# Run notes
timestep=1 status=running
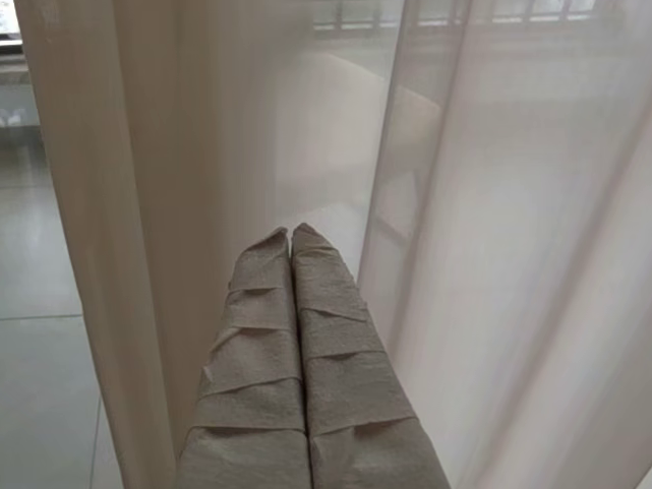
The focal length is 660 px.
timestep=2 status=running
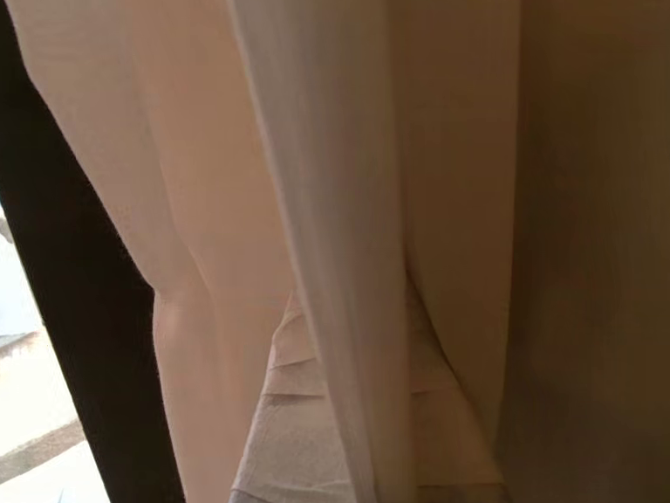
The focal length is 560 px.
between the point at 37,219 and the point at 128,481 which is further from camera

the point at 128,481

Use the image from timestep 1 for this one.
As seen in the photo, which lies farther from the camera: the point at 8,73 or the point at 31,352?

the point at 8,73

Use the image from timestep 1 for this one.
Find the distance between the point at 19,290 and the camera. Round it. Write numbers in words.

one hundred sixty-two centimetres

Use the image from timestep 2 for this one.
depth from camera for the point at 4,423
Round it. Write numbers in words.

one hundred thirty-eight centimetres

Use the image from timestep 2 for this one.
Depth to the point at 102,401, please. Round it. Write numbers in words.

thirty-nine centimetres

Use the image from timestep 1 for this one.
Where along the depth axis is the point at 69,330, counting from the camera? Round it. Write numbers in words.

one hundred fifty-four centimetres

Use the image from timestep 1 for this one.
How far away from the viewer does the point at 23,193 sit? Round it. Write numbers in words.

one hundred ninety centimetres

